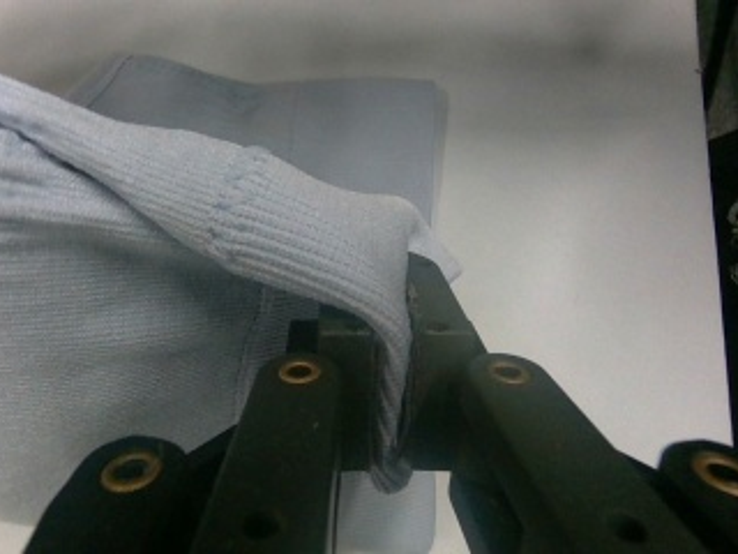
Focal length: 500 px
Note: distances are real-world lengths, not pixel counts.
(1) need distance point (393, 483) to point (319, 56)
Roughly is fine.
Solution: About 0.19m, straight-line.
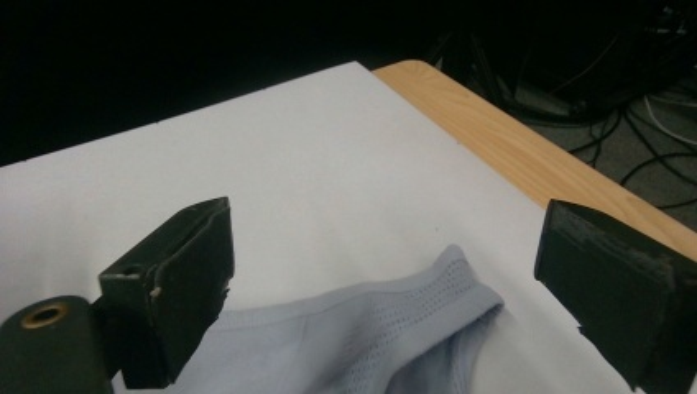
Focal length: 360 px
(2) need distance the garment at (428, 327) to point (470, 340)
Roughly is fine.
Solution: About 0.04m, straight-line.
